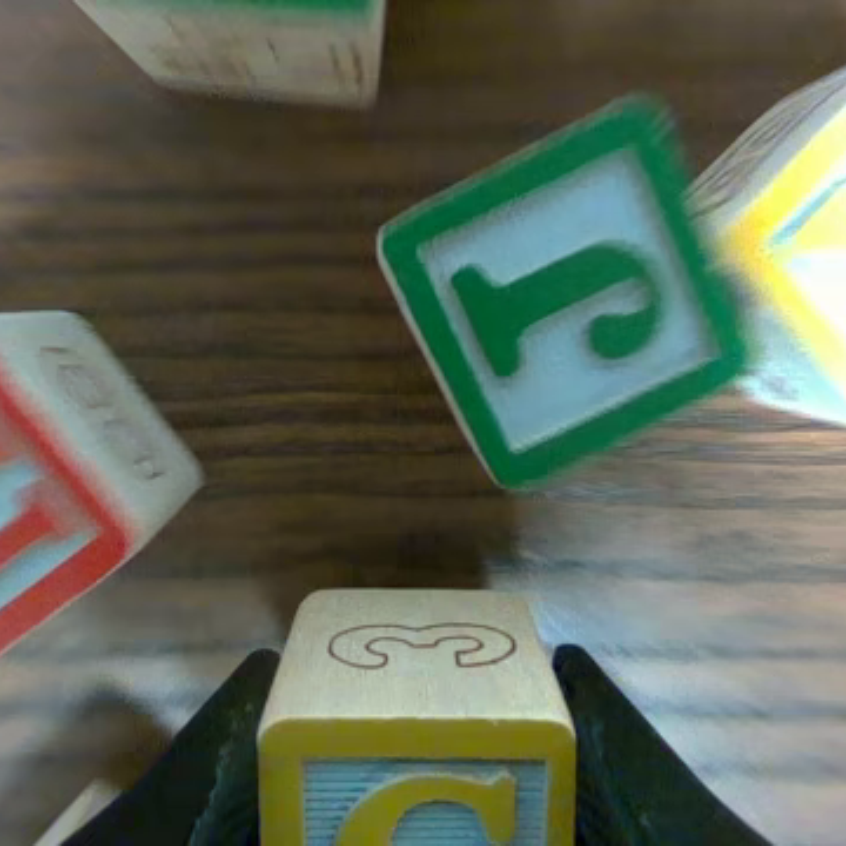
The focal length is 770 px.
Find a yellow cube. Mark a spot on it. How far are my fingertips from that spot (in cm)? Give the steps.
Where the fingertips would meet: pixel (394, 694), depth ~ 9.5 cm
Yellow cube: pixel (414, 739), depth ~ 7.2 cm
Forward = object depth - fingertip depth = 7.2 - 9.5 = -2.3 cm
Right of the fingertips ~ 0.2 cm
Down from the fingertips ~ -0.4 cm
Straight-line distance = sqrt(forward**2 + right**2 + down**2) = sqrt((-2.3)**2 + 0.2**2 + (-0.4)**2) = 2.3 cm
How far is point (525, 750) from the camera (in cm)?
7.2
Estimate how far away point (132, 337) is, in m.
0.104
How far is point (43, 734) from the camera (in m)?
0.113
